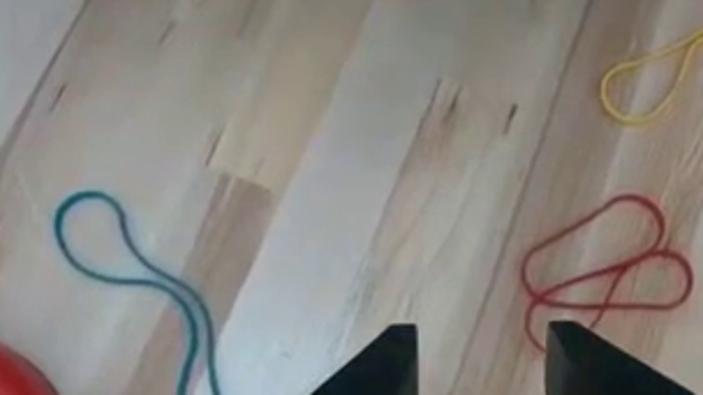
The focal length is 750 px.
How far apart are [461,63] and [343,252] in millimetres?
106

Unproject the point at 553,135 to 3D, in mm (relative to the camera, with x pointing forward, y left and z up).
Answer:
(338, -93, 29)

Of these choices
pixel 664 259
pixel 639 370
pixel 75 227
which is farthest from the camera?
pixel 75 227

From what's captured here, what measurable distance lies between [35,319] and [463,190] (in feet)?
0.63

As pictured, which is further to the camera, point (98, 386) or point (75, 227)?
point (75, 227)

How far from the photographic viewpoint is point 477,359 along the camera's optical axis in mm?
309

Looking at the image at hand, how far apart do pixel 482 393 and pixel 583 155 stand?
116 mm

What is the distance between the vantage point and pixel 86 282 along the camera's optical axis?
33.5cm

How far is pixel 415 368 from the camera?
0.311ft

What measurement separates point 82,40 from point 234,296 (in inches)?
5.86

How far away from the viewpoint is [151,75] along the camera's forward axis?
0.36 metres

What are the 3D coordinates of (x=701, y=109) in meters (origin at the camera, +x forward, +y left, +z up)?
(0.335, -0.163, 0.041)

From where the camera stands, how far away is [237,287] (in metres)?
0.33

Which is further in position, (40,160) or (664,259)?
(40,160)

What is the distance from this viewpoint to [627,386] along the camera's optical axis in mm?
80

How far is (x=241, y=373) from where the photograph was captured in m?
0.32

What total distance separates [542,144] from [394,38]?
0.286 ft

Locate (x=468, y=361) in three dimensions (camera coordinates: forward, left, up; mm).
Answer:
(309, -49, -69)

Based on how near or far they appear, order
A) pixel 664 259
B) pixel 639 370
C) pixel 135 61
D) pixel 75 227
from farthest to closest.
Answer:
pixel 135 61, pixel 75 227, pixel 664 259, pixel 639 370

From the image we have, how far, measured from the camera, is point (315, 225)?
0.33 meters

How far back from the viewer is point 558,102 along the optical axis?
0.34 meters

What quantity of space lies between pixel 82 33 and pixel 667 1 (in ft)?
0.93

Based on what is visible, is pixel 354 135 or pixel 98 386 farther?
pixel 354 135
